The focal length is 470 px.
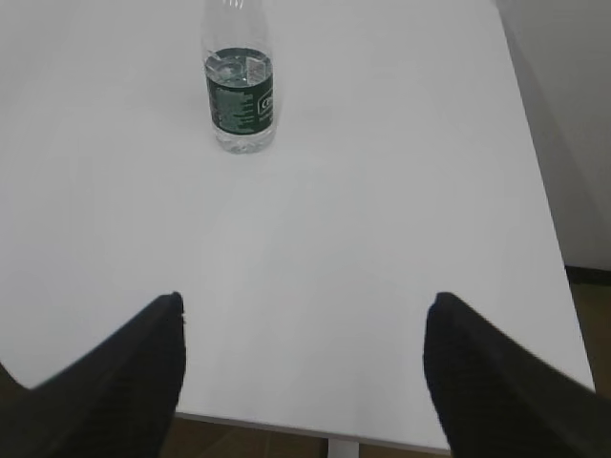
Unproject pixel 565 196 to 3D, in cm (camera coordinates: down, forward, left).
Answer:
(-3.4, 103.3, -56.4)

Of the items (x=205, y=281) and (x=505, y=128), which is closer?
(x=205, y=281)

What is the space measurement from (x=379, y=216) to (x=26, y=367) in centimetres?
29.7

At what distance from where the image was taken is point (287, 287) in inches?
14.81

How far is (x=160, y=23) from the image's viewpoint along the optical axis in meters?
0.58

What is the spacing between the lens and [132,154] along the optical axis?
45.3cm

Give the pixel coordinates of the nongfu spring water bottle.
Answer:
[241, 91]

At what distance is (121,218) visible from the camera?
40.7 centimetres

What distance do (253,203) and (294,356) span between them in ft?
0.48

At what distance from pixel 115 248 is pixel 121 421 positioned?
0.33m

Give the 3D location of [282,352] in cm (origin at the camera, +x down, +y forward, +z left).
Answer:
(10.3, 34.3, 1.9)

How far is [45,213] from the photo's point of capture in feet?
1.33

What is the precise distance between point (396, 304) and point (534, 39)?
0.57 m

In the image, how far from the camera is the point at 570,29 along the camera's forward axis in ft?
2.34

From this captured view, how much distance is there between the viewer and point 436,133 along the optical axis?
0.50 meters

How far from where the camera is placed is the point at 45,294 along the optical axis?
35.9 cm

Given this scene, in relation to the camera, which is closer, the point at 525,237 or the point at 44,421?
the point at 44,421

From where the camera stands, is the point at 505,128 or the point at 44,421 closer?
the point at 44,421
